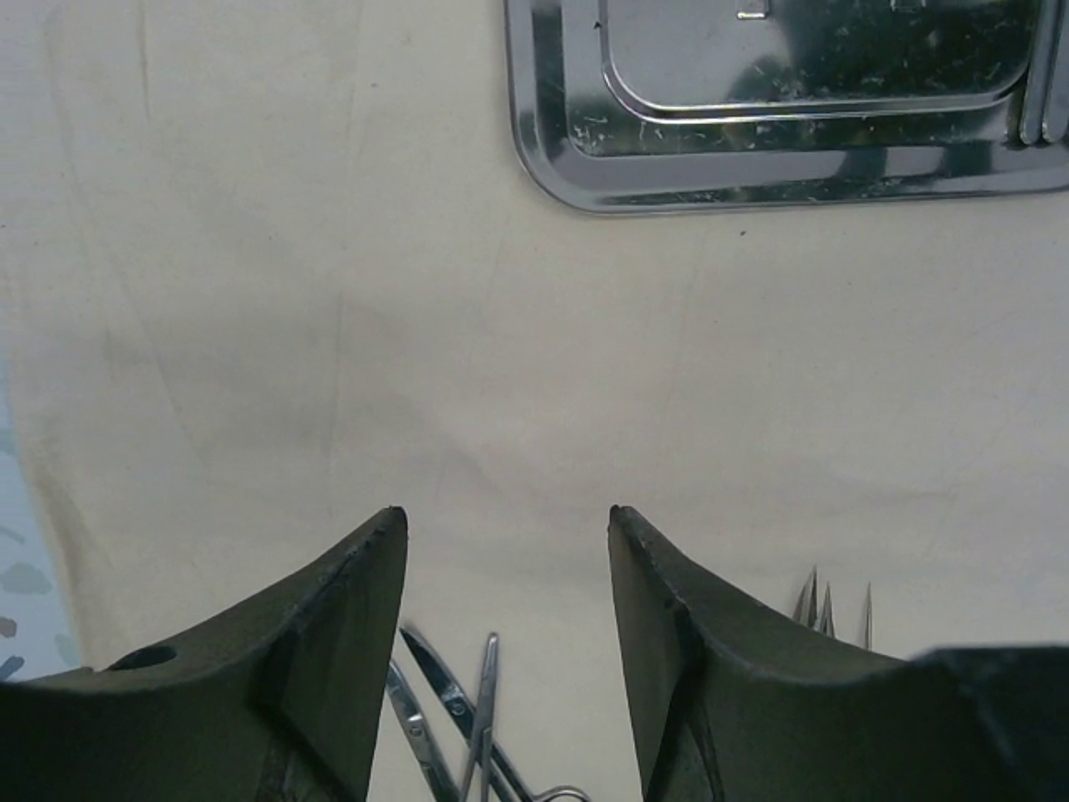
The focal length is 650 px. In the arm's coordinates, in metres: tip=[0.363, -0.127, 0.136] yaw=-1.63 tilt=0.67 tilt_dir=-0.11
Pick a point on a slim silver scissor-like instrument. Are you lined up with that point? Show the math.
Slim silver scissor-like instrument: at (421, 647)
Spot straight below the gripper: (510, 416)
Offset right in the picture ~ -0.039 m
Offset up in the picture ~ -0.102 m
Picture right, in the arm's axes = (cos(yaw), sin(yaw)) = (cos(-1.63), sin(-1.63)) = (-0.059, -0.998)
Picture up, in the arm's axes = (-sin(yaw), cos(yaw)) = (0.998, -0.059)
Move = offset right * picture right + offset up * picture up = -0.039 * (-0.059, -0.998) + (-0.102) * (0.998, -0.059) = (-0.099, 0.045) m
New position = tip + move = (0.363, -0.127) + (-0.099, 0.045) = (0.264, -0.082) m
Length of the move = sqrt((-0.099)**2 + 0.045**2) = 0.109 m
Lined up (within 0.02 m)? 0.109 >= 0.02, so no
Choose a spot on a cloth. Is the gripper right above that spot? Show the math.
Cloth: at (303, 308)
Spot straight below the gripper: (510, 416)
Offset right in the picture ~ -0.080 m
Offset up in the picture ~ 0.043 m
Picture right, in the arm's axes = (cos(yaw), sin(yaw)) = (cos(-1.63), sin(-1.63)) = (-0.059, -0.998)
Picture up, in the arm's axes = (-sin(yaw), cos(yaw)) = (0.998, -0.059)
Move = offset right * picture right + offset up * picture up = -0.080 * (-0.059, -0.998) + 0.043 * (0.998, -0.059) = (0.048, 0.077) m
New position = tip + move = (0.363, -0.127) + (0.048, 0.077) = (0.411, -0.050) m
Length of the move = sqrt(0.048**2 + 0.077**2) = 0.091 m
Lined up (within 0.02 m)? 0.091 >= 0.02, so no
